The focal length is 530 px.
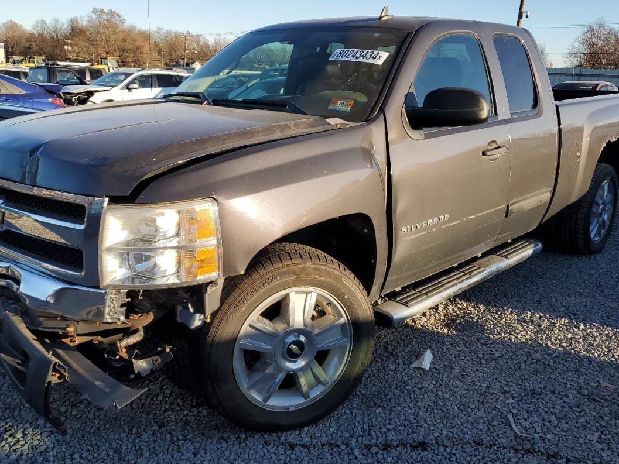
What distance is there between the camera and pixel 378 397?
2.89 metres

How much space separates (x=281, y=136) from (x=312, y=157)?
18cm

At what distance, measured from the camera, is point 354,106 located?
110 inches

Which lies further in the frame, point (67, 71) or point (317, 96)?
point (67, 71)

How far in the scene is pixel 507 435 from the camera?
2.64 metres

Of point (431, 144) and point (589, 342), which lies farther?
point (589, 342)

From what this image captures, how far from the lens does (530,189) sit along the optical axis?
12.4ft

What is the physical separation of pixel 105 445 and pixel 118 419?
188mm

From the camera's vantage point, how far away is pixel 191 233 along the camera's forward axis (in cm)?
200

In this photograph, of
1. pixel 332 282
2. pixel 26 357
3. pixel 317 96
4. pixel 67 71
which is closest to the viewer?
pixel 26 357

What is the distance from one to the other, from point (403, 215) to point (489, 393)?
1.10m

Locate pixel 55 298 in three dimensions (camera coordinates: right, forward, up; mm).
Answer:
(-981, 2025, -257)

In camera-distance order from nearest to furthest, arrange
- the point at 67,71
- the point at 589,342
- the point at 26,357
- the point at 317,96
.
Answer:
the point at 26,357
the point at 317,96
the point at 589,342
the point at 67,71

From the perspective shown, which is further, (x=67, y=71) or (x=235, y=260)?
(x=67, y=71)

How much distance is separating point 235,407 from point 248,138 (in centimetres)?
119

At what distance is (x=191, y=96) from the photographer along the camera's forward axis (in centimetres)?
336

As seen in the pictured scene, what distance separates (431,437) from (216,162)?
5.44 ft

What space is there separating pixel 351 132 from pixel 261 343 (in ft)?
3.55

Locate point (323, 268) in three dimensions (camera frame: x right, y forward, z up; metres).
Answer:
(0.06, 2.45, -0.17)

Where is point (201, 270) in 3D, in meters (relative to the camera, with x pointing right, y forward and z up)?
(-0.42, 2.04, -0.15)

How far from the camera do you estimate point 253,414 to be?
2.44 meters

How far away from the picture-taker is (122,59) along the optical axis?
24719 mm

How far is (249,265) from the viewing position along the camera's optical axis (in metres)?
2.30
